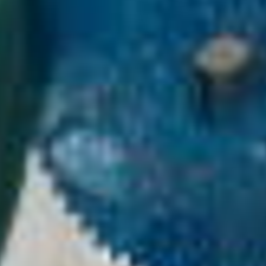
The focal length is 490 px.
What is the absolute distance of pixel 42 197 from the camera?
1.207 feet

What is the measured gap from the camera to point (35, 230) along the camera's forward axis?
0.376 m

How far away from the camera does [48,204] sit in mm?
369

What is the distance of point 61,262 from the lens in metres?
0.385

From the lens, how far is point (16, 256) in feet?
1.270

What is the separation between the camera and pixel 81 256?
38.2 centimetres

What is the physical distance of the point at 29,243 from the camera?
381 millimetres

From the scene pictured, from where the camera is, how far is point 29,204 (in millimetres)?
371
